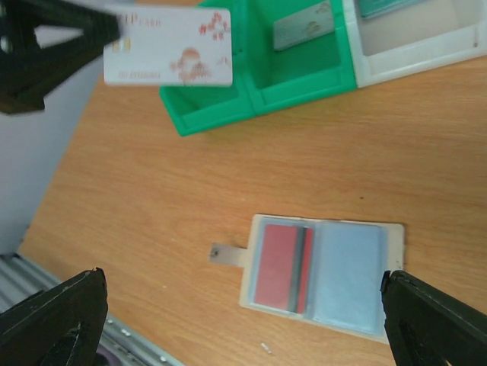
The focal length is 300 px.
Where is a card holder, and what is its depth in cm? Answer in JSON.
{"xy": [326, 223], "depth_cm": 31.1}
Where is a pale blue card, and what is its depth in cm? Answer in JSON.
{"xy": [346, 273], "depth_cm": 28.3}
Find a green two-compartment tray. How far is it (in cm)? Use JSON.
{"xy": [259, 84], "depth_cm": 36.7}
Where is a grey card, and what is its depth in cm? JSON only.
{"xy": [303, 25], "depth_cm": 41.2}
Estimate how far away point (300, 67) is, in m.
0.397
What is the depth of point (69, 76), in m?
0.206
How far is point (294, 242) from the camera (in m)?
0.318
